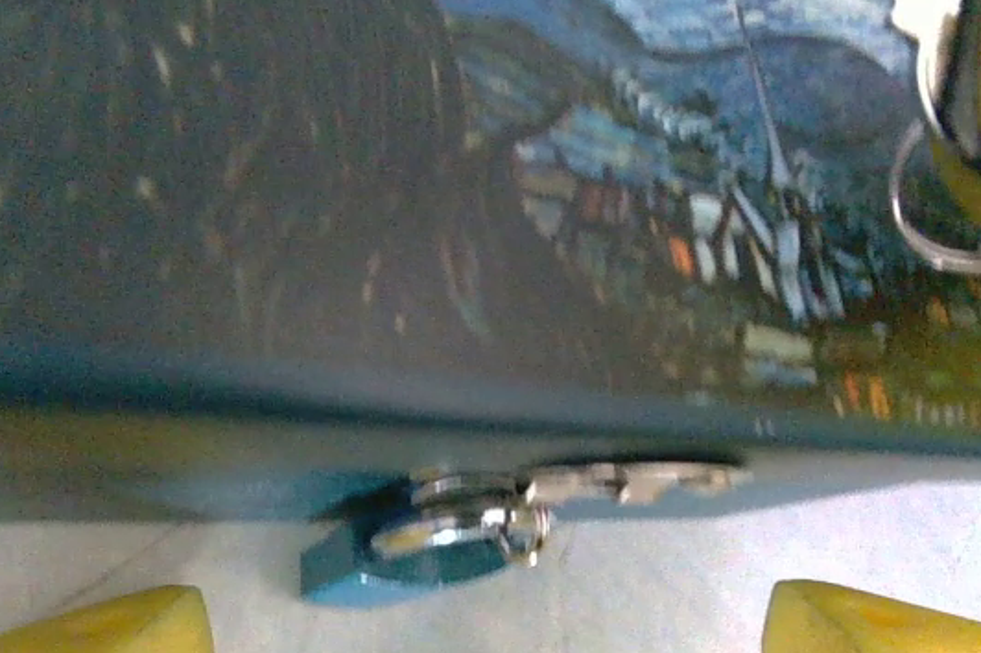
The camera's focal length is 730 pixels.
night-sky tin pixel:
(x=454, y=181)
